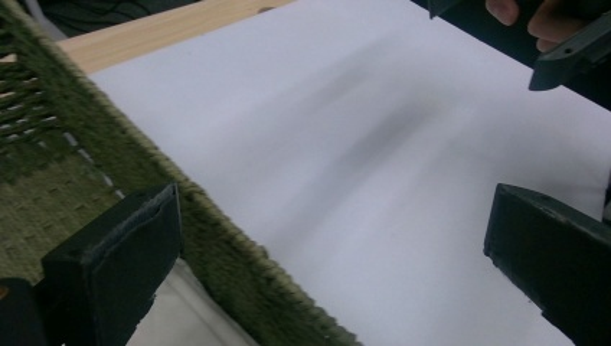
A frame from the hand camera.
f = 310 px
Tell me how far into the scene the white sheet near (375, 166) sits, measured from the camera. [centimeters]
Estimated at 32.8 cm.

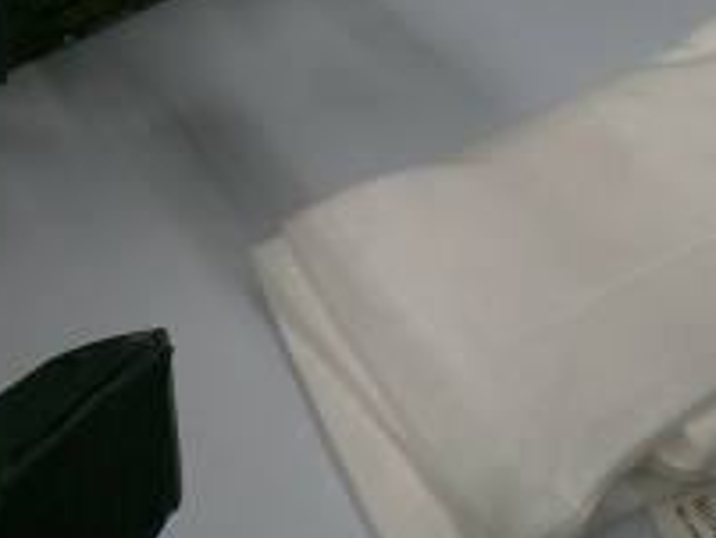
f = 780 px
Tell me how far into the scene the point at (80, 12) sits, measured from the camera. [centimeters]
Estimated at 37.5 cm.

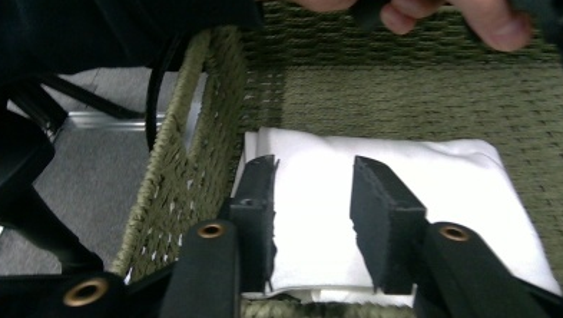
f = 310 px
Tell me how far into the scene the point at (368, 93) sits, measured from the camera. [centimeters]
Estimated at 31.5 cm.

